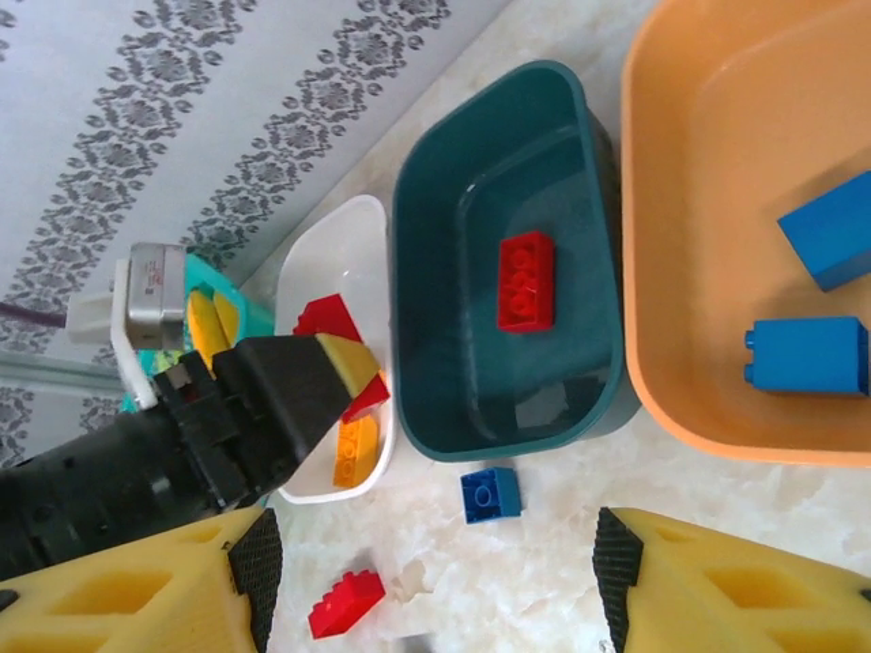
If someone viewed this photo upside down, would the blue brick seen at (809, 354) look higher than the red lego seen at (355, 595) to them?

No

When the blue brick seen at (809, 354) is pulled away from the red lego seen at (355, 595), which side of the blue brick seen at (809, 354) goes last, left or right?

Left

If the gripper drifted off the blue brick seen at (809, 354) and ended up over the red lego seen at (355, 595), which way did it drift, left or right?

Left

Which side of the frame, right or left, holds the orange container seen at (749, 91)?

Right

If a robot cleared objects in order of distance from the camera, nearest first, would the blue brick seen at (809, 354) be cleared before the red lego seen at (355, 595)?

Yes

